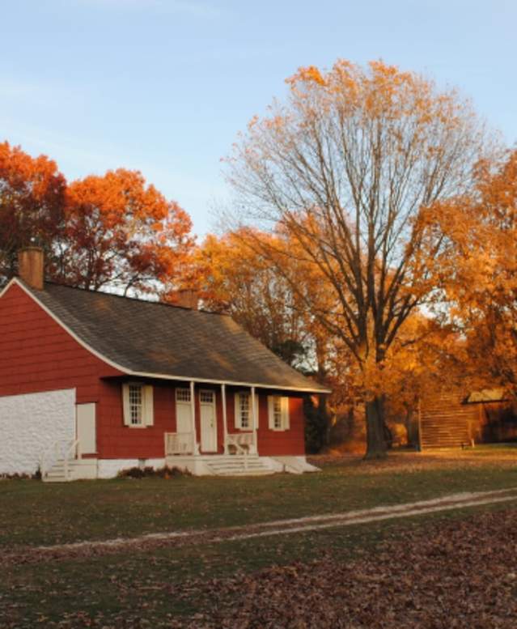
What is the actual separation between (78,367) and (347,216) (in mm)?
12371

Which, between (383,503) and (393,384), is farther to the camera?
(393,384)

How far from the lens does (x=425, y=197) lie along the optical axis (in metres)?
32.6

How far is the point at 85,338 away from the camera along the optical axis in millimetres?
28672

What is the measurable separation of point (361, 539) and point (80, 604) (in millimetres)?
5196

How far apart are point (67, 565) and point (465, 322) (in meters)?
17.6

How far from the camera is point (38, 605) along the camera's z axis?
346 inches

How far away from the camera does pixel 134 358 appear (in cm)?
2911

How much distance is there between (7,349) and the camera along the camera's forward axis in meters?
30.6

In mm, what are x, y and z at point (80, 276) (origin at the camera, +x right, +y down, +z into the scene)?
(-9533, -2037, 46375)

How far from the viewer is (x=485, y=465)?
2852cm

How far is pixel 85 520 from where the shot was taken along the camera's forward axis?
16938 mm

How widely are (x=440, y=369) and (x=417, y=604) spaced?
19609mm

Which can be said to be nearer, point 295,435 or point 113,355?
point 113,355

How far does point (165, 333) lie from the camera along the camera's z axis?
33219 millimetres

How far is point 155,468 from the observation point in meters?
29.5

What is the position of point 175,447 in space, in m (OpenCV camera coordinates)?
(-2.89, 4.65, 30.33)

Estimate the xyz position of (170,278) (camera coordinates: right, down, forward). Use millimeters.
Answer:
(-5124, -2068, 50312)

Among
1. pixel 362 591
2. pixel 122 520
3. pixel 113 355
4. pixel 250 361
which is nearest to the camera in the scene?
pixel 362 591

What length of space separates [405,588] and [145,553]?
4173mm

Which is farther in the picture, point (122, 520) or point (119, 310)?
point (119, 310)

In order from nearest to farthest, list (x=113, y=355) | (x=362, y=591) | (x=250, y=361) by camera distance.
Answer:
(x=362, y=591) → (x=113, y=355) → (x=250, y=361)

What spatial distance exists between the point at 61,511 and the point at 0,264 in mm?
27791
